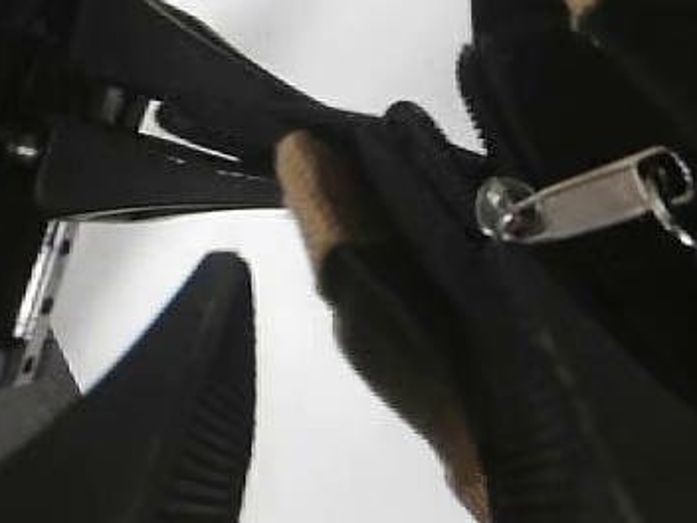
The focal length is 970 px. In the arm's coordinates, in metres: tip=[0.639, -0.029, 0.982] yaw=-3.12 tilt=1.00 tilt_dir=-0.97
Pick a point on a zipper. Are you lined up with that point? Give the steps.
Zipper: at (579, 203)
Where the gripper would land if lowered straight down: (448, 340)
Error right in the picture ≈ 0.021 m
Error up in the picture ≈ 0.017 m
Picture right, in the arm's axes = (cos(yaw), sin(yaw)) = (cos(-3.12), sin(-3.12)) = (-1.000, -0.022)
Picture up, in the arm's axes = (-sin(yaw), cos(yaw)) = (0.022, -1.000)
Move = error right × picture right + error up × picture up = 0.021 × (-1.000, -0.022) + 0.017 × (0.022, -1.000) = (-0.021, -0.017) m
New position = tip + move = (0.639, -0.029) + (-0.021, -0.017) = (0.618, -0.046) m
Length of the move = √((-0.021)² + (-0.017)²) = 0.027 m
Lined up (within 0.02 m)? 0.027 ≥ 0.02, so no
